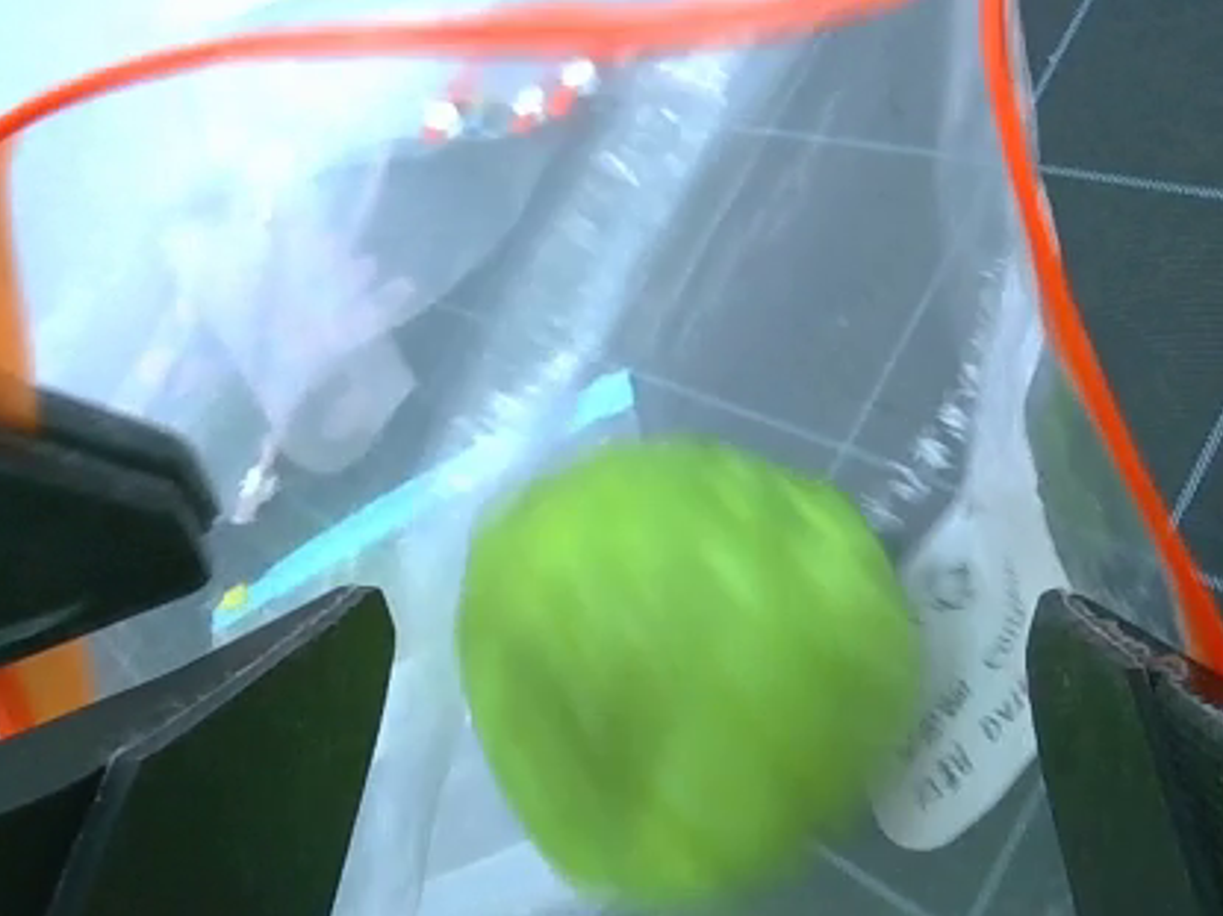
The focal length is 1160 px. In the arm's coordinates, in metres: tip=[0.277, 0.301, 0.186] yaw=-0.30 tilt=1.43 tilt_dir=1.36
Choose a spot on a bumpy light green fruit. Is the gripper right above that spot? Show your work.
Bumpy light green fruit: pixel (676, 643)
Spot straight below the gripper: (859, 727)
Gap right in the picture ≈ -0.022 m
Gap up in the picture ≈ 0.012 m
Picture right, in the arm's axes = (cos(yaw), sin(yaw)) = (cos(-0.30), sin(-0.30)) = (0.955, -0.296)
Picture up, in the arm's axes = (-sin(yaw), cos(yaw)) = (0.296, 0.955)
Move = gap right × picture right + gap up × picture up = -0.022 × (0.955, -0.296) + 0.012 × (0.296, 0.955) = (-0.017, 0.018) m
Goal = tip + move = (0.277, 0.301) + (-0.017, 0.018) = (0.260, 0.319) m
Length of the move = √((-0.017)² + 0.018²) = 0.025 m
Lined up (within 0.02 m)? 0.025 ≥ 0.02, so no
